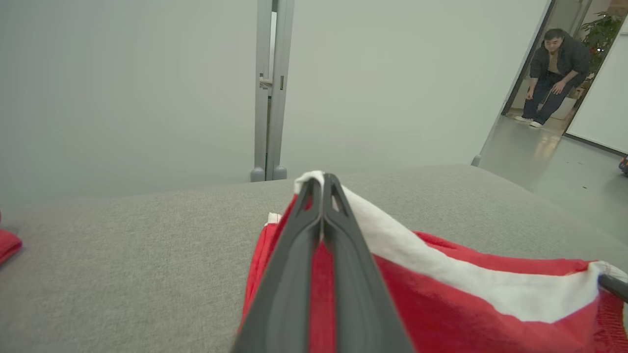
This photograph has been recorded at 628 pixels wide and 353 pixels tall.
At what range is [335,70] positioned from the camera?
0.65 m

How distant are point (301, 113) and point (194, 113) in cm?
27.4

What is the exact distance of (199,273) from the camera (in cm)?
22.5

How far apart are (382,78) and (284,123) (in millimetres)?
327

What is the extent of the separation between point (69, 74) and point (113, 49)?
98mm

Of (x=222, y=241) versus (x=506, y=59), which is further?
(x=506, y=59)

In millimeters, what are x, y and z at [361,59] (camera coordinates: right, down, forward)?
(131, -302, 666)

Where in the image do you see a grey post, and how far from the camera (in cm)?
(277, 105), 63.8 cm

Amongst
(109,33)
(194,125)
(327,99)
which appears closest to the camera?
(109,33)

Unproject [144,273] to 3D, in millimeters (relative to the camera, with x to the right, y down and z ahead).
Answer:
(-158, 99, 216)

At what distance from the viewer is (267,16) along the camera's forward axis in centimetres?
52.9

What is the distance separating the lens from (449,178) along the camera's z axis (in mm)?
515

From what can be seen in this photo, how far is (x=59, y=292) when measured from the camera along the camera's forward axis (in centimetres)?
18.8

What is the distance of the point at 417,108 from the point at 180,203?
2.575ft

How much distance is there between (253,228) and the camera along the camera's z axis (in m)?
0.29

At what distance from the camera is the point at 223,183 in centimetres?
68.0

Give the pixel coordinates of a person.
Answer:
(554, 73)

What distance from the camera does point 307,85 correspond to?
25.35 inches

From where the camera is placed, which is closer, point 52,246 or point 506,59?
point 52,246

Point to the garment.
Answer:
(466, 304)
